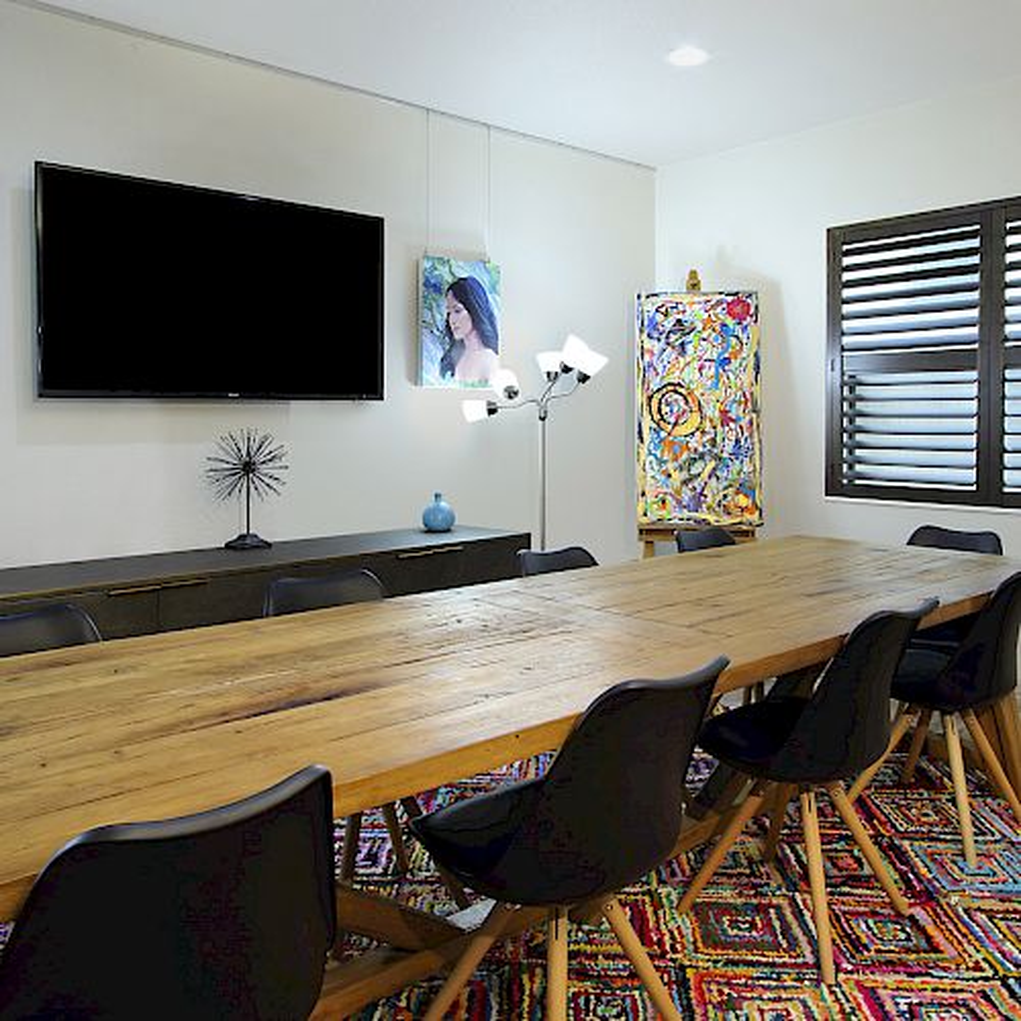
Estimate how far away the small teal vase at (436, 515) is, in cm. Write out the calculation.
Edge pixels: (437, 492), (437, 533)
True size ≈ 19.7 cm
Size in the image = 533 - 492 = 41 px
Focal length ≈ 1030 px
Distance = focal length · true size / size in the image = 1030 · 19.7 / 41 = 494.9 cm
